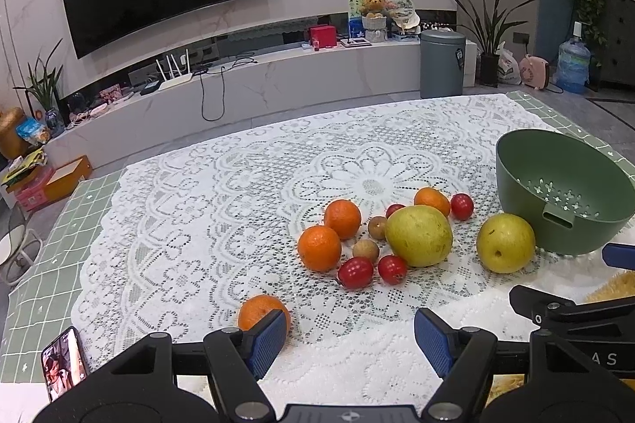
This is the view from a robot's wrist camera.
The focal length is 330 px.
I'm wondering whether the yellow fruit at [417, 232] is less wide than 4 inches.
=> yes
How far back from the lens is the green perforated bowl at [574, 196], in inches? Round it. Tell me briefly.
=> I'd say 16 inches.
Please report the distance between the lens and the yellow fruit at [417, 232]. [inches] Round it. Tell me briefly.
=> Looks like 12 inches.
